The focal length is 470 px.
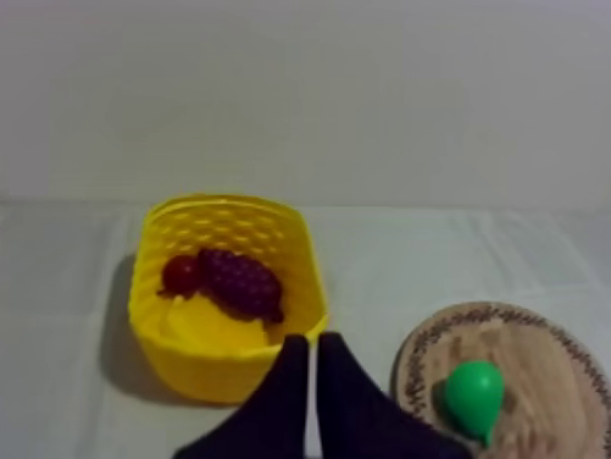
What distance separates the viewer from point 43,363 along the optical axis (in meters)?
0.481

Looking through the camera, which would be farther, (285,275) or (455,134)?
(455,134)

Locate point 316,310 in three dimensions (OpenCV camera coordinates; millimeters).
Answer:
(11, 84, 485)

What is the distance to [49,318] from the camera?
1.744ft

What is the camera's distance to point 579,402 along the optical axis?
486mm

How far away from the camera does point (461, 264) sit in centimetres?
72.1

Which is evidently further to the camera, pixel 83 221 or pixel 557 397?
pixel 83 221

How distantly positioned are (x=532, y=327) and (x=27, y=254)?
0.746 meters

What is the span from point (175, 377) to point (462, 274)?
0.462 m

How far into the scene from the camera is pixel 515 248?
2.490ft

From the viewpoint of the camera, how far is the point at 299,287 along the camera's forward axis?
55.3 cm

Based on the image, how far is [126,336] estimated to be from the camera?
0.531 metres

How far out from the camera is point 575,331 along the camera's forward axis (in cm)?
59.4

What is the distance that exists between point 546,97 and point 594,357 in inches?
17.43

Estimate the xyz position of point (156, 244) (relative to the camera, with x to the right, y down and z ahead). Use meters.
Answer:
(-0.181, 0.018, 0.555)

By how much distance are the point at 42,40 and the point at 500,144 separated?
2.454 ft

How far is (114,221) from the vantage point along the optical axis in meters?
0.688

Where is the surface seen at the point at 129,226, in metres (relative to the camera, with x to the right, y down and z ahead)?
(-0.266, -0.005, 0.682)

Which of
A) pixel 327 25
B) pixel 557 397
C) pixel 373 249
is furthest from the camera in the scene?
pixel 373 249

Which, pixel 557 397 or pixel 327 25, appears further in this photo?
pixel 327 25

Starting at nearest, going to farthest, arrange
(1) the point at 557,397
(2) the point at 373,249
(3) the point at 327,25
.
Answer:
(1) the point at 557,397, (3) the point at 327,25, (2) the point at 373,249

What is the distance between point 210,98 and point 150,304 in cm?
29.9

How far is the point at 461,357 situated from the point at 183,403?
353 millimetres
